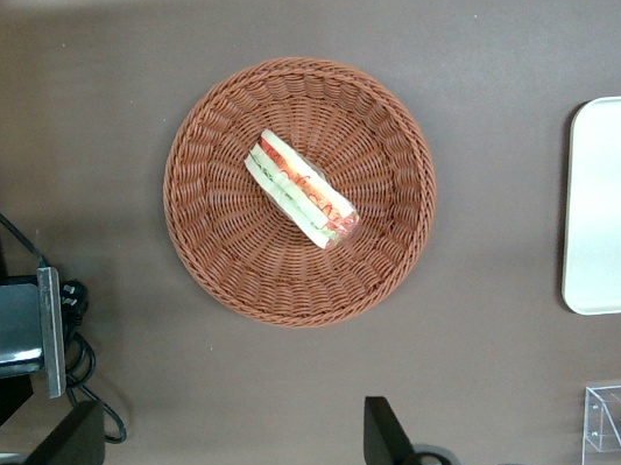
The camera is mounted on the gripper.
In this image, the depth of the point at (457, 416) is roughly 613 millimeters.
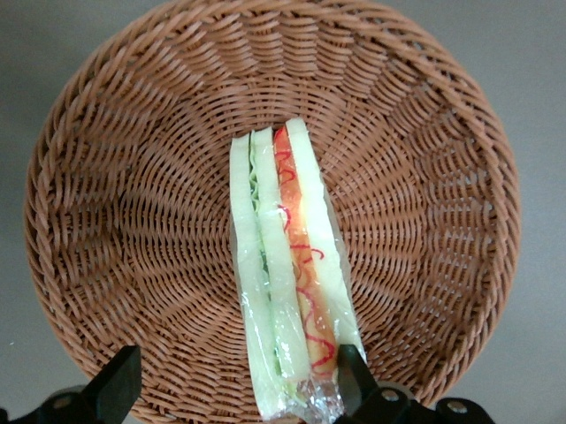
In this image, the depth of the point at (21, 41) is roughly 225 millimeters.
